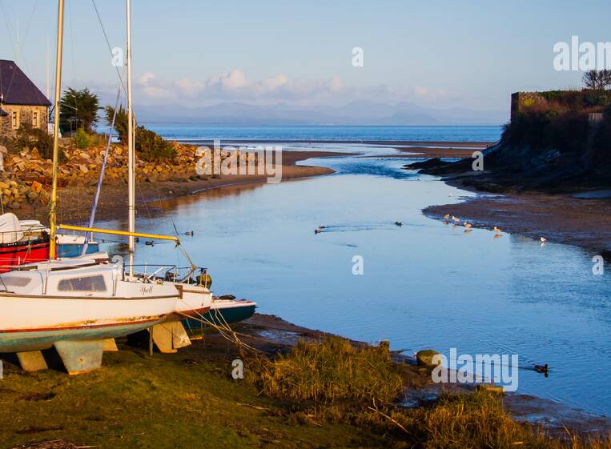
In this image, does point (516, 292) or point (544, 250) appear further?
point (544, 250)

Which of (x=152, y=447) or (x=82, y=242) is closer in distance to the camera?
(x=152, y=447)

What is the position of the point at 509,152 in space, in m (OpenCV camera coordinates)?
(18.76, -6.68, 79.15)

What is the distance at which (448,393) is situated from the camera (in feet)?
51.8

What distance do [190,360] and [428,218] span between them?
1227 inches

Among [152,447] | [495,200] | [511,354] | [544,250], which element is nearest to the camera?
[152,447]

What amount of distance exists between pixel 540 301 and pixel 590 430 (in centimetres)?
1206

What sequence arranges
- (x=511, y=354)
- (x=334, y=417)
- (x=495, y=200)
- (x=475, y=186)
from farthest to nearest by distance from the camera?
(x=475, y=186)
(x=495, y=200)
(x=511, y=354)
(x=334, y=417)

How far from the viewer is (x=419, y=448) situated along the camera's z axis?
1329cm

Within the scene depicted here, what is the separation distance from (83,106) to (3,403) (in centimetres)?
5776

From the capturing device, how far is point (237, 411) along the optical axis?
14556 mm

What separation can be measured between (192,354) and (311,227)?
84.6 feet

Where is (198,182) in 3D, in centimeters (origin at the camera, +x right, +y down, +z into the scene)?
(-871, -337, 6757)

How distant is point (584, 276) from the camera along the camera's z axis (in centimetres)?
3080

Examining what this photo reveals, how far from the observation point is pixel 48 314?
50.9 feet

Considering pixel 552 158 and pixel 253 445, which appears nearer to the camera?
pixel 253 445

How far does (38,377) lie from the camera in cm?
1569

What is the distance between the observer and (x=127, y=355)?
60.0 ft

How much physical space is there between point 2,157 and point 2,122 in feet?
33.6

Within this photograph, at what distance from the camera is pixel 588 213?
46.6 metres

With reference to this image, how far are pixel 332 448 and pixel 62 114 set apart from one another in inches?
2339

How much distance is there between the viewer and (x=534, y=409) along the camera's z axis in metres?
16.2

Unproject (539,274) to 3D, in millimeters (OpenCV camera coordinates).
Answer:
(8481, 1795, 31487)
